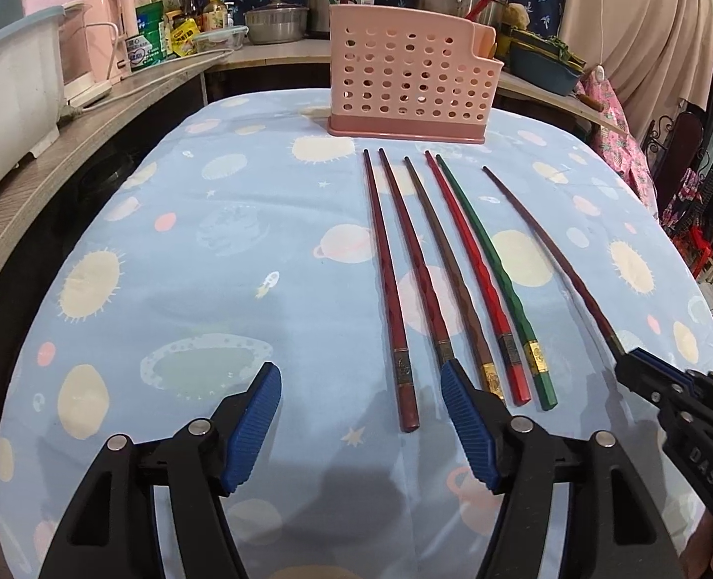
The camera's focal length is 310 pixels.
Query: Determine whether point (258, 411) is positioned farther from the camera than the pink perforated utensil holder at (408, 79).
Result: No
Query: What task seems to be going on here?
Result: Chopsticks seem to be getting picked up or laid out side by side on the table with grippers.
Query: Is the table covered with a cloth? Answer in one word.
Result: Yes
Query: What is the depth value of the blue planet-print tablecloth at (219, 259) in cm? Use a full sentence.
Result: The picture puts the blue planet-print tablecloth at (219, 259) at a depth of 18.0 centimeters.
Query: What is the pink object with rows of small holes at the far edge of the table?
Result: It is a pink perforated plastic basket.
